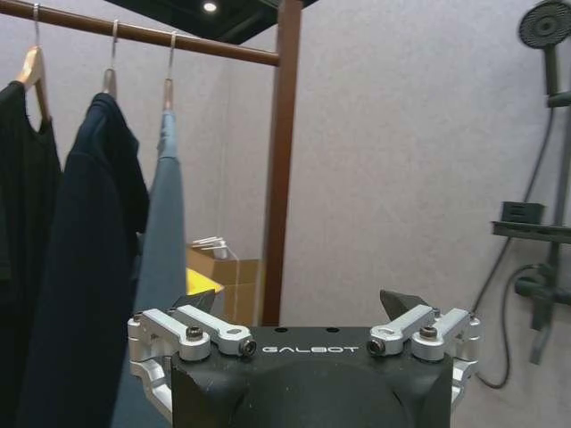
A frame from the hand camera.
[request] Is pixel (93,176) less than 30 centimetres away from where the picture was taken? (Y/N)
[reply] N
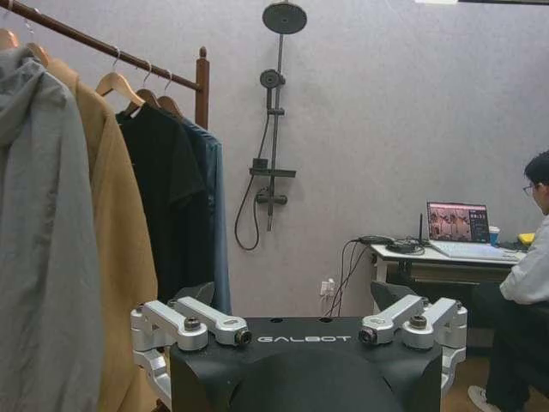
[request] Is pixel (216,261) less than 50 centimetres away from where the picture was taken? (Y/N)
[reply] N
